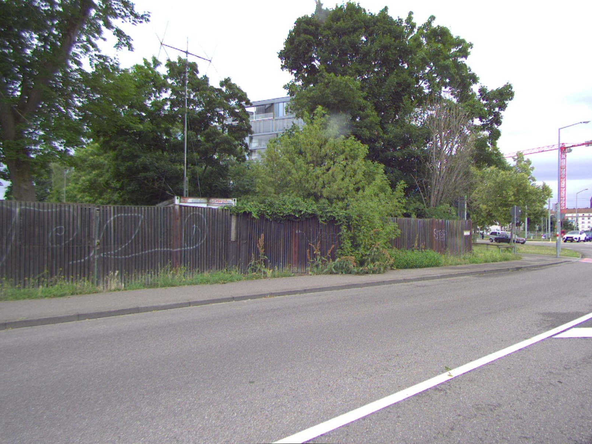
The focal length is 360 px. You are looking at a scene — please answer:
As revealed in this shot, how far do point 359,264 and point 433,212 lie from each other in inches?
294

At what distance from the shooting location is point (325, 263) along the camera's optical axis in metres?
12.4

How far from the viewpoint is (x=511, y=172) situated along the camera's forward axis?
133ft

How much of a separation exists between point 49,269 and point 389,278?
9.01 meters

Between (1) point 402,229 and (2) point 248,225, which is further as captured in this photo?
(1) point 402,229

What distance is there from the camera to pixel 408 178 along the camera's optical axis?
65.8 feet

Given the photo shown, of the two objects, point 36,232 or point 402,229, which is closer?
point 36,232

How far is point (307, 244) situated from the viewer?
12641 millimetres

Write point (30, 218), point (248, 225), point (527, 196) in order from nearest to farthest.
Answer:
1. point (30, 218)
2. point (248, 225)
3. point (527, 196)

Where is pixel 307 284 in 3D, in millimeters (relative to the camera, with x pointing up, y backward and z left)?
(-1574, -9580, -304)

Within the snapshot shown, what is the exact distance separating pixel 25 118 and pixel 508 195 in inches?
1400

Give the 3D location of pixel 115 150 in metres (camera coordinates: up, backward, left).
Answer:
(4.88, -25.78, 12.69)

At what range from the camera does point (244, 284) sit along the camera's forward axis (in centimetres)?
949

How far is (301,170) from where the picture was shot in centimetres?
1526

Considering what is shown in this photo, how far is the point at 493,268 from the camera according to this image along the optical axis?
1515 cm

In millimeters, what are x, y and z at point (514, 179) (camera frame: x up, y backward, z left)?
(3866, -34220, -20631)

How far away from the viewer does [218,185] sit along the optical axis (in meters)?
32.2

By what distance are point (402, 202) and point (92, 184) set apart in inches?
1480

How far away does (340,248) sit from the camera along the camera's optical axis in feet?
43.8

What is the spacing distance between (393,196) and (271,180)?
7243 mm

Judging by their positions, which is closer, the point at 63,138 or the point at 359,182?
the point at 63,138

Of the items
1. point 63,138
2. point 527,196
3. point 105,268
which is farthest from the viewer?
point 527,196

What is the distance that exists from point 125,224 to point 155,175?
1950 cm
